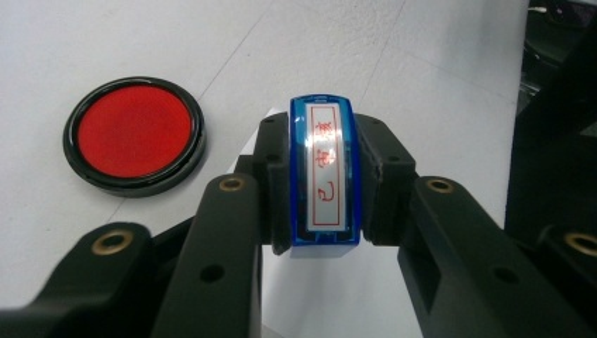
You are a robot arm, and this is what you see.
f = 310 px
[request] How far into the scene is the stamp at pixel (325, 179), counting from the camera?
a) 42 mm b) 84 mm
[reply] b
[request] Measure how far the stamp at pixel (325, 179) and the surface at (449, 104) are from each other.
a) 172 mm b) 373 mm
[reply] a
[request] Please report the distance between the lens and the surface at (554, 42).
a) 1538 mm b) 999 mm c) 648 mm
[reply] c
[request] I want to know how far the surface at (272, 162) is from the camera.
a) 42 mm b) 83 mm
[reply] b
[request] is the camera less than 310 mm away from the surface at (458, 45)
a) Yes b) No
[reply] a
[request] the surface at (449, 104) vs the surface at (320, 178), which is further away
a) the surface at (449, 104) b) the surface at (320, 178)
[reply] a
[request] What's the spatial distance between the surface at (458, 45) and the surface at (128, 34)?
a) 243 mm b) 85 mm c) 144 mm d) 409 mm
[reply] a
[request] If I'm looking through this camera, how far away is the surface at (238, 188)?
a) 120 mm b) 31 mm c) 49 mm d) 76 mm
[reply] d
